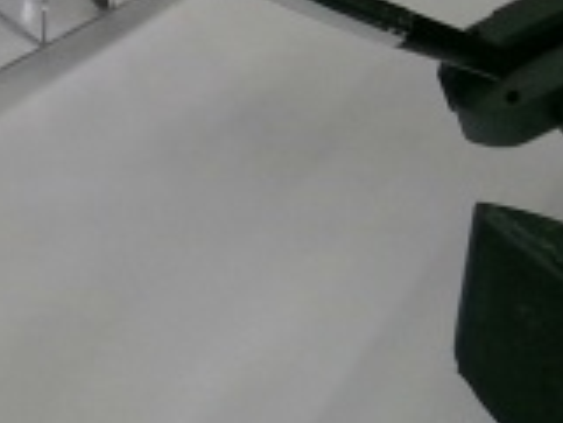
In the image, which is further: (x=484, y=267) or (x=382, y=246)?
(x=382, y=246)

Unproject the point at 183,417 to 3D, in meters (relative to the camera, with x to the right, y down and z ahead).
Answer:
(-0.028, 0.060, 0.219)

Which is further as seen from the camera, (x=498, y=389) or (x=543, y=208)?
(x=543, y=208)

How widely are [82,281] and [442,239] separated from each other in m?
0.131

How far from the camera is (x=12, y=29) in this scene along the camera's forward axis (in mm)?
282

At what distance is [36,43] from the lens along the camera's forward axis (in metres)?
0.299

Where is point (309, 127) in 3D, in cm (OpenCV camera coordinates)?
(1.0, -3.4, 31.4)

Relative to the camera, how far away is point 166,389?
222 mm

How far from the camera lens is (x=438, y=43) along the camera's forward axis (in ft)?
0.536

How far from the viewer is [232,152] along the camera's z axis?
29.4cm

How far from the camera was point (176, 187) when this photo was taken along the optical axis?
27.5 cm

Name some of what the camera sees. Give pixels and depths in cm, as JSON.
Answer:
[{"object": "brush", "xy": [337, 1], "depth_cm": 13.9}]

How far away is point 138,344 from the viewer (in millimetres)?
229

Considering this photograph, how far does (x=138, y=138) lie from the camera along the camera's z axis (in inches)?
11.27

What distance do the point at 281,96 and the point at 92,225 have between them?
0.353 feet

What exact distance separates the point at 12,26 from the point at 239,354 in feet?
0.506

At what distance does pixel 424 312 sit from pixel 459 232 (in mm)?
42

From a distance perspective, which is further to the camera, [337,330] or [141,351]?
[337,330]
